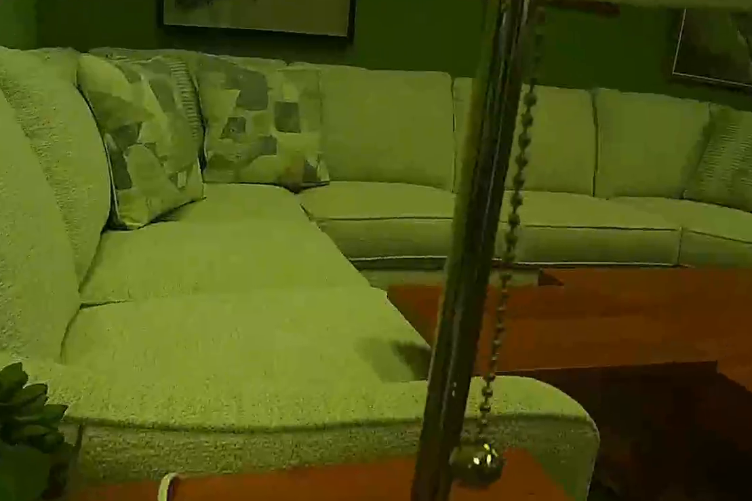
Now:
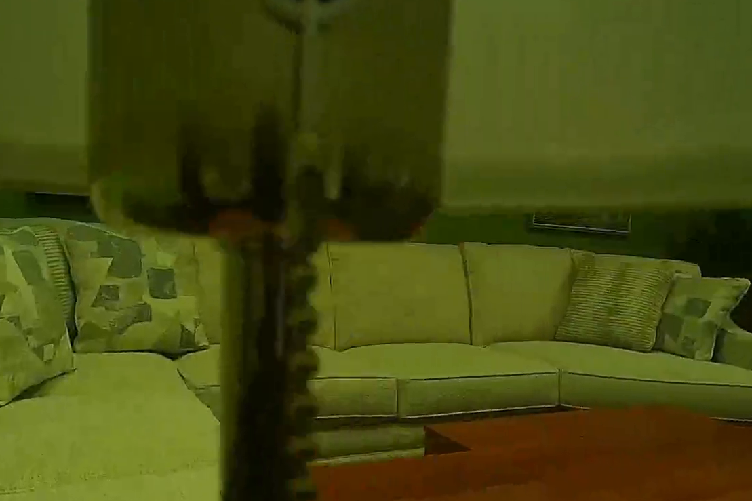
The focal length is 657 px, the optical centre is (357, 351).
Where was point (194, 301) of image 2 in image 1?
[318, 136]
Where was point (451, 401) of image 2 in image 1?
[567, 250]
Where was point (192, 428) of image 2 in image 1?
[317, 255]
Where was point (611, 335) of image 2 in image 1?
[741, 198]
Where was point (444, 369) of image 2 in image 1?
[563, 218]
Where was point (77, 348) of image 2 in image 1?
[207, 177]
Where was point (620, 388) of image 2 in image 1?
[745, 251]
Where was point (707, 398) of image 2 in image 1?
out of view
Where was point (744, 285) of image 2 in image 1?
out of view
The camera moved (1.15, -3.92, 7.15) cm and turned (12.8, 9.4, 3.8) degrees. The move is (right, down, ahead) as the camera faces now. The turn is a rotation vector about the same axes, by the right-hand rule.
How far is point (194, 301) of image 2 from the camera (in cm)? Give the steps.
Match in image 1: (318, 136)
Lens distortion: small
Without the rotation = (318, 136) rotated by (-12.8, -9.4, -3.8) degrees = (203, 293)
Shift in x = 203 − 194 = 9 px, too small to triangulate
Estimated depth ≈ 224.1 cm
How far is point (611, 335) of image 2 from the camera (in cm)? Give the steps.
Match in image 1: (741, 198)
Lens distortion: too large to triangulate
Estimated depth ≈ 293.2 cm
